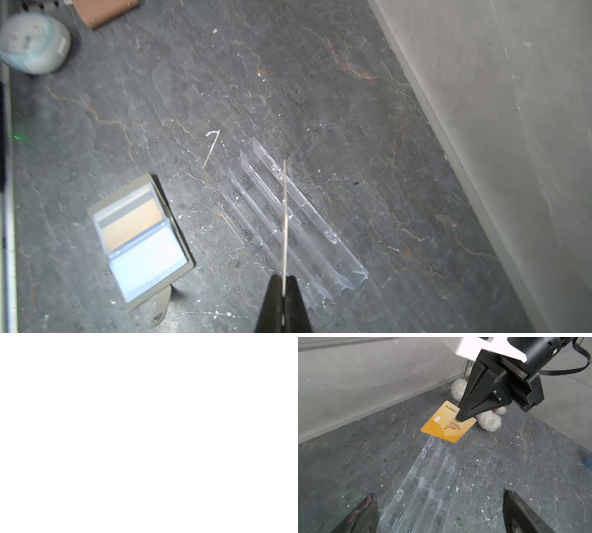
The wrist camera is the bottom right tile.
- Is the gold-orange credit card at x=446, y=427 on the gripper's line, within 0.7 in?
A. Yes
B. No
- B
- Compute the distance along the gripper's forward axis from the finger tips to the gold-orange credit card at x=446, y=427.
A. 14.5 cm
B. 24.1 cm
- A
